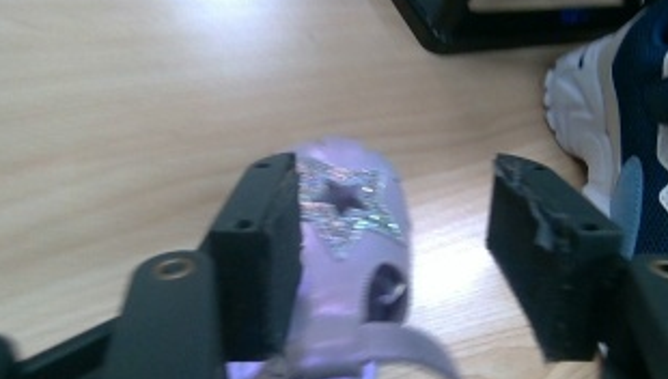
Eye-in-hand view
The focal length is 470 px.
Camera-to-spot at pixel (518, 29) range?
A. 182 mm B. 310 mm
B. 310 mm
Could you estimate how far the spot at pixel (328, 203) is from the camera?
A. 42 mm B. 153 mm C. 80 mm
B. 153 mm
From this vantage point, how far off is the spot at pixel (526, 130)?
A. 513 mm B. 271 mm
B. 271 mm
